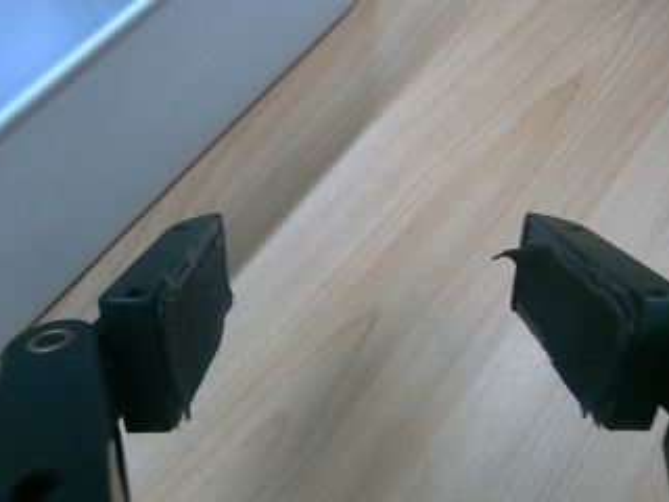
What's the range from the camera to the point at (285, 377)? A rough figure will do.
Answer:
160 mm
Which is nearer to us in this shot, the point at (231, 76) or the tray wall @ (55, 157)?
Answer:
The tray wall @ (55, 157)
Checking: how far is the tray wall @ (55, 157) from the point at (281, 463)? A rough figure will do.
Answer:
115 mm
Less than 90 mm from the camera: is that where the point at (281, 463) is?
Answer:
No
Which is nearest the camera out of the point at (318, 206) and the point at (32, 214)?
Answer:
The point at (32, 214)
What's the 3D distance the point at (318, 206) to the point at (32, 214)? A rough figure will do.
Answer:
96 mm
Between the point at (477, 392) and the point at (151, 218), how far is it? A rough figure will do.
Answer:
139 mm
What's the camera depth reading for the point at (151, 218)? A rough figure will do.
Answer:
179 mm
